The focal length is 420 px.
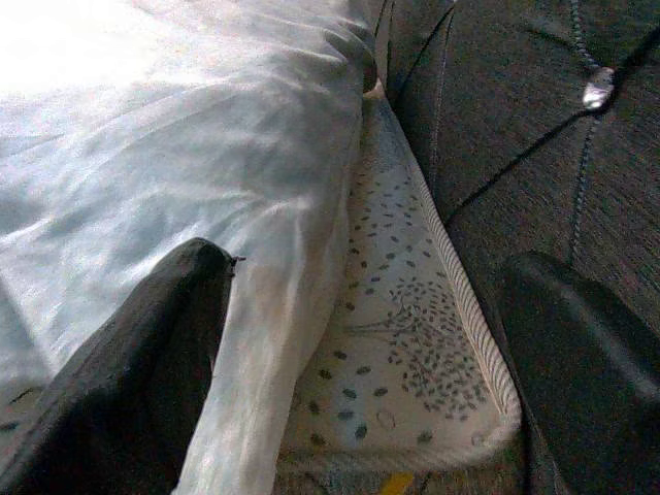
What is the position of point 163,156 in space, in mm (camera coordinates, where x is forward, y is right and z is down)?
(148, -59, -31)

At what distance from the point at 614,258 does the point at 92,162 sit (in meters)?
0.205

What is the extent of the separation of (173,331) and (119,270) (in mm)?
79

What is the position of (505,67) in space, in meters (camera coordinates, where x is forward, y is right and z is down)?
(0.279, 0.114, -0.117)

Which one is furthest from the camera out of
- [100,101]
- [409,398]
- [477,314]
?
[477,314]

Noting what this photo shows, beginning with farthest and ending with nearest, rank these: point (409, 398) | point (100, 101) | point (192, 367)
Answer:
1. point (409, 398)
2. point (100, 101)
3. point (192, 367)

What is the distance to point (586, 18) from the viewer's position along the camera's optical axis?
0.664 ft

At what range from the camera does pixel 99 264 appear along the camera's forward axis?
0.442 feet

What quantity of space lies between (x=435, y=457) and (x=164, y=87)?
0.680 ft

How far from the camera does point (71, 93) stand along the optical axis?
15.9 centimetres

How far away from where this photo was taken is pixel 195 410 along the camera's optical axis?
3.14 inches

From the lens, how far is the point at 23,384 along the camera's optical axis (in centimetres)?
15.8

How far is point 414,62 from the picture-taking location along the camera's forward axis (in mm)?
519

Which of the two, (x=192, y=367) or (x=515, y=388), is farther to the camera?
(x=515, y=388)

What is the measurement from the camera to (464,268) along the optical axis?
336 millimetres

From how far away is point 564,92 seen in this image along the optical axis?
21.6cm

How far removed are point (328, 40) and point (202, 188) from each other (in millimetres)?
236

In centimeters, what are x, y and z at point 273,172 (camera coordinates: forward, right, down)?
(17.0, -2.4, -2.9)

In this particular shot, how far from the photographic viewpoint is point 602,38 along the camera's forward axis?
192 mm

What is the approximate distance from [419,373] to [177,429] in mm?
194

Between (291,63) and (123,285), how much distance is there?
0.149m

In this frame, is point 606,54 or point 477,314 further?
point 477,314

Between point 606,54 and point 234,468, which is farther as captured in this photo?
point 606,54
